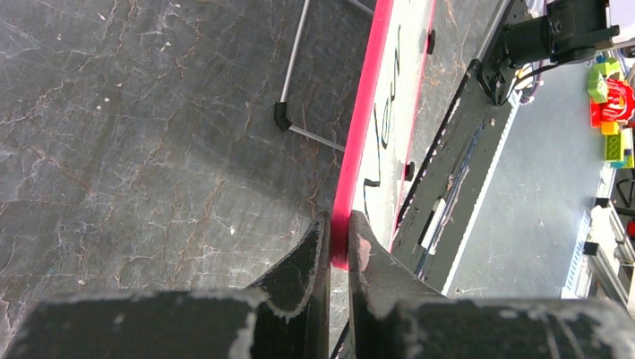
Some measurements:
The distance from the camera to the surface at (134, 201) is 11 inches.
Looking through the camera, the surface at (473, 232) is about 21 inches away.
In camera coordinates, the surface at (518, 88) has a depth of 24 inches.
When the surface at (508, 226) and the surface at (629, 115) are compared by camera distance, the farther is the surface at (629, 115).
The camera is separated from the surface at (443, 127) by 19 inches.
